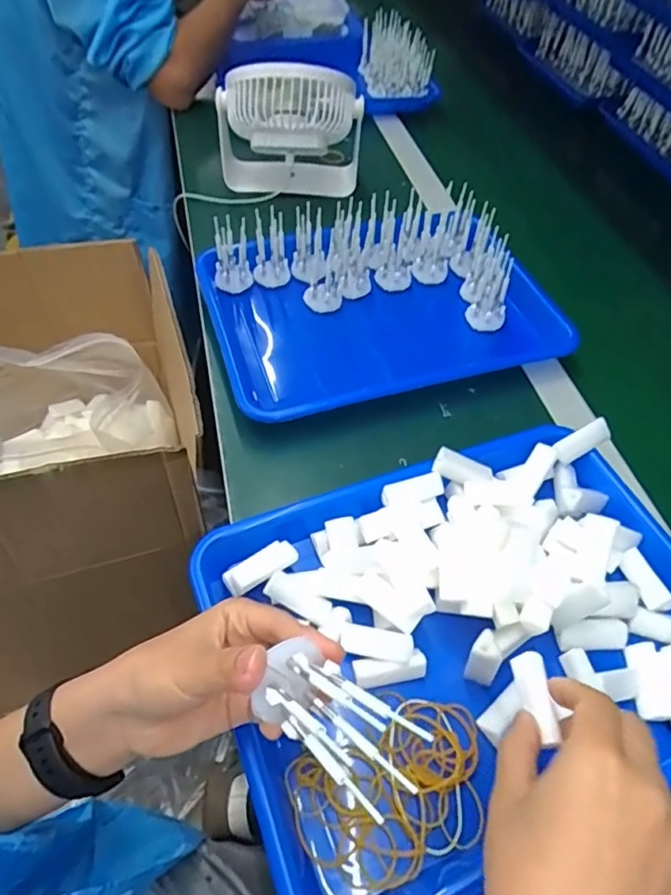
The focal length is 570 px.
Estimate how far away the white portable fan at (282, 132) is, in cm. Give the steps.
Edge pixels: (217, 129), (361, 129)
True size ≈ 17.4 cm
Size in the image = 361 - 217 = 144 px
Depth = focal length · true size / size in the image = 570 · 17.4 / 144 = 68.9 cm
